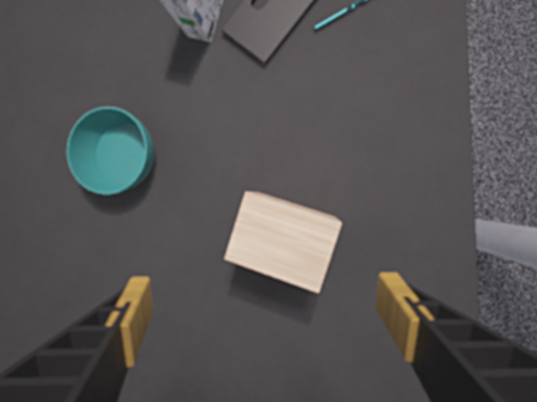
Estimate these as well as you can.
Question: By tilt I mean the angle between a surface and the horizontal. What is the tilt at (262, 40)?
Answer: 0°.

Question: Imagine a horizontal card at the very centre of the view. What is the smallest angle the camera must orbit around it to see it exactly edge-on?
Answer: 84°.

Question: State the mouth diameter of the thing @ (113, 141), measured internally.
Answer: 8.7 cm.

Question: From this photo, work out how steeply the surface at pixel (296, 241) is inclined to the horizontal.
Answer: 0°.

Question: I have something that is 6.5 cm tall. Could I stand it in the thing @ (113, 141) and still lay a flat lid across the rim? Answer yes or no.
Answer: No.

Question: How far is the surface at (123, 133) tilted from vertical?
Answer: 90°.

